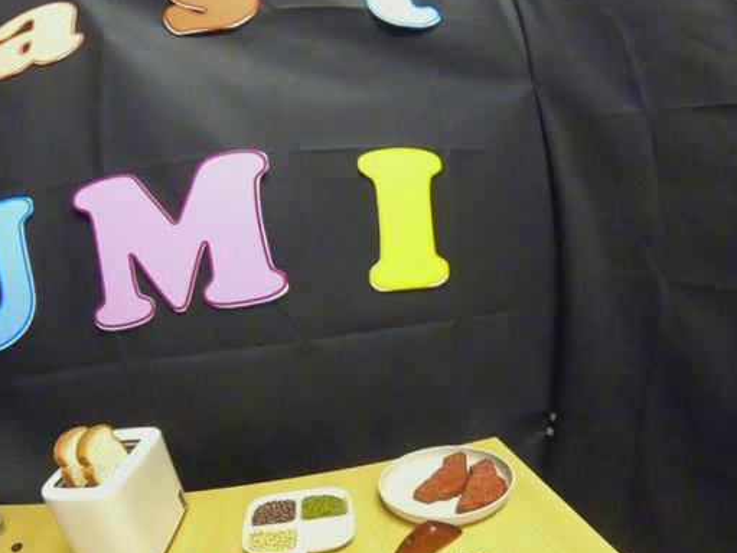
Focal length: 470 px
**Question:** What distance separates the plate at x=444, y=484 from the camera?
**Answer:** 58.9 centimeters

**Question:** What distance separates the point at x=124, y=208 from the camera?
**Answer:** 72.6 centimeters

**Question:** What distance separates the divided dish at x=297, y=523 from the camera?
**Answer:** 53.9 centimeters

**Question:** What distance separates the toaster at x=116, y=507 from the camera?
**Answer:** 42.5 centimeters

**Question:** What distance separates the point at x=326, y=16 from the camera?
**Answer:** 84.2 centimeters

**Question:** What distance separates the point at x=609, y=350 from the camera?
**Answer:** 86.1 centimeters

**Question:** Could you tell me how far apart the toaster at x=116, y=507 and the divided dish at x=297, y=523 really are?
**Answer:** 25.0 centimeters

